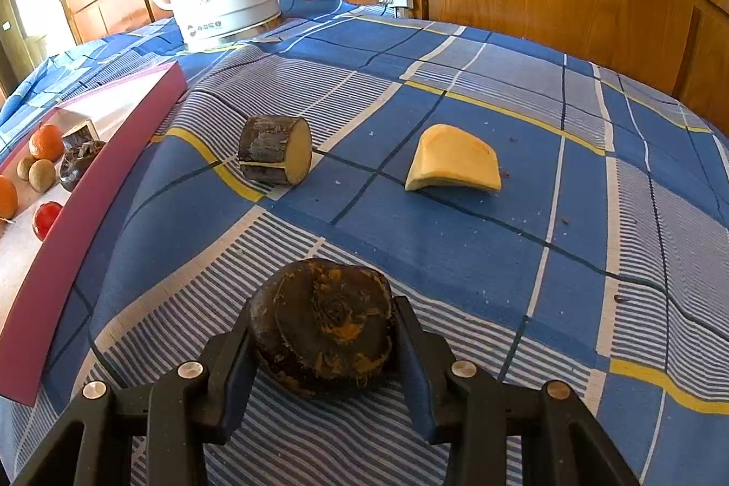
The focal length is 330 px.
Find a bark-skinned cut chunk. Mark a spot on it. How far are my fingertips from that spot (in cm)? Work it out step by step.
Where the fingertips would meet: pixel (328, 309), depth ≈ 12.9 cm
Bark-skinned cut chunk: pixel (274, 158), depth ≈ 15.4 cm
Forward = object depth - fingertip depth = 15.4 - 12.9 = 2.5 cm
Right of the fingertips ≈ -2.5 cm
Down from the fingertips ≈ -6.4 cm
Straight-line distance = sqrt(forward^2 + right^2 + down^2) = sqrt(2.5^2 + (-2.5)^2 + (-6.4)^2) = 7.3 cm
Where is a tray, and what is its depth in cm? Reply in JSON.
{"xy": [61, 251], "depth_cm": 12.9}
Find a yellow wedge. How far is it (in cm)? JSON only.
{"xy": [454, 168], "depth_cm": 14.2}
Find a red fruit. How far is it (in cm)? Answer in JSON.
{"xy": [46, 219], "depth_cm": 14.6}
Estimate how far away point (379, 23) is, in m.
0.36
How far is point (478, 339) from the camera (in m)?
0.11
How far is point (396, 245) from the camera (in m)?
0.14
